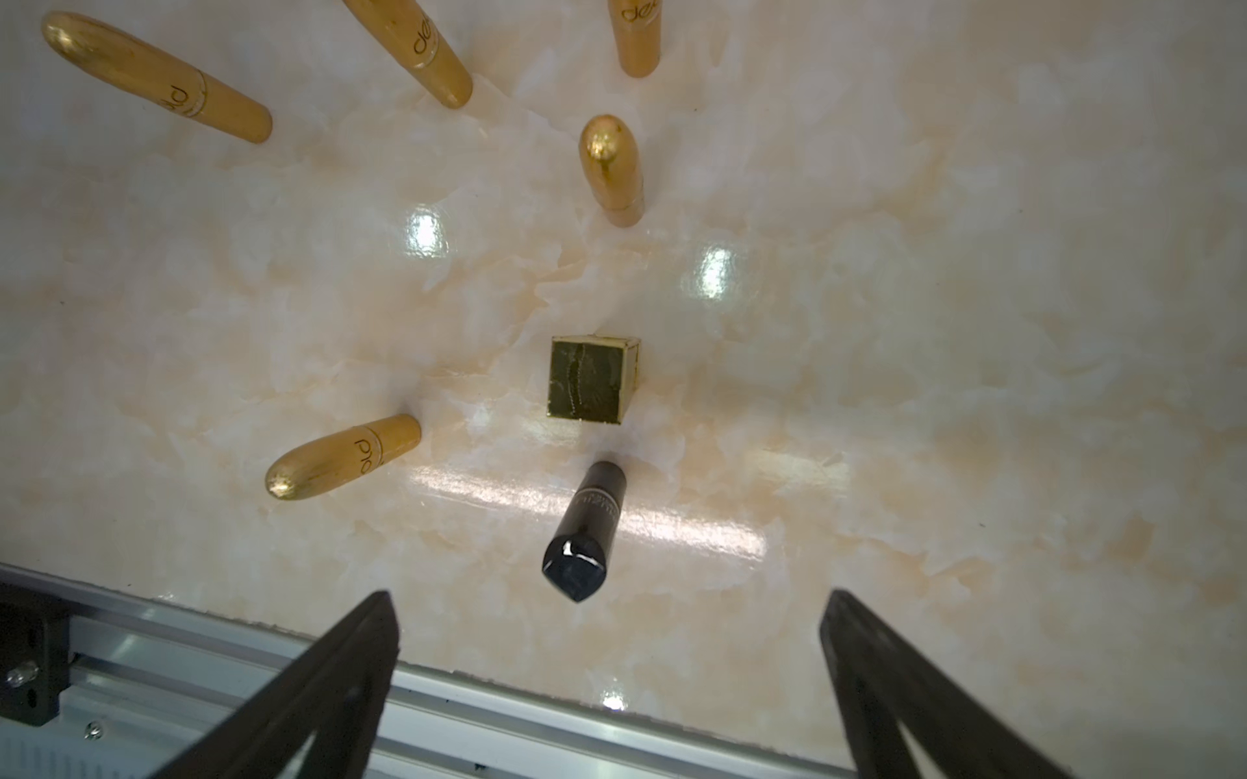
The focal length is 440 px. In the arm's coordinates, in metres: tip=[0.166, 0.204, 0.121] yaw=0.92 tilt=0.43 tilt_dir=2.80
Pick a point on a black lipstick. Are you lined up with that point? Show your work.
Black lipstick: pixel (588, 526)
Going straight down, the gripper lands at: (644, 475)
Gap right in the image ≈ -0.014 m
Gap up in the image ≈ 0.000 m
Image right, in the arm's axes = (cos(yaw), sin(yaw)) = (cos(0.92), sin(0.92)) = (0.606, 0.796)
Image up, in the arm's axes = (-sin(yaw), cos(yaw)) = (-0.796, 0.606)
Move = gap right × image right + gap up × image up = -0.014 × (0.606, 0.796) + 0.000 × (-0.796, 0.606) = (-0.008, -0.011) m
New position = tip + move = (0.166, 0.204) + (-0.008, -0.011) = (0.158, 0.193) m
Length of the move = √((-0.008)² + (-0.011)²) = 0.014 m
Lined up (within 0.02 m)? 0.014 < 0.02, so yes
